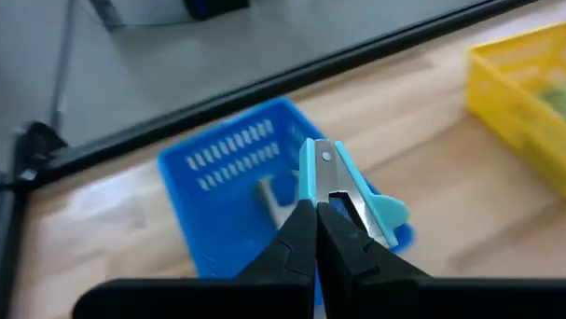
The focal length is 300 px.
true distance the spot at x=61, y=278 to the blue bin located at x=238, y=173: 184mm
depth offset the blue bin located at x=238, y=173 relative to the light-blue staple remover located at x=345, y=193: 182mm
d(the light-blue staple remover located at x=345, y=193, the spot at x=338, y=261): 65mm
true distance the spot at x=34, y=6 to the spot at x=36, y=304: 3396mm
